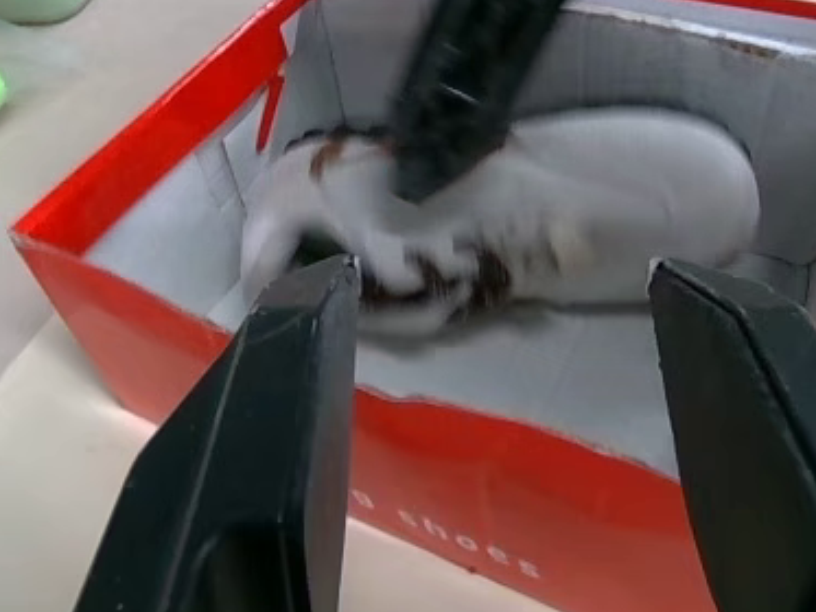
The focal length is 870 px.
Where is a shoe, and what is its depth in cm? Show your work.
Location: (558, 221)
Opposite edges: (240, 245), (757, 200)
Apparent size = sqrt((757 - 240)^2 + (245 - 200)^2) = 519 px
True size ≈ 15.6 cm
Depth = focal length * true size / apparent size = 870 * 15.6 / 519 = 26.2 cm
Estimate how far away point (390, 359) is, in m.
0.27
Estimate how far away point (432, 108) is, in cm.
22.0
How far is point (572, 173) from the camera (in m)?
0.25
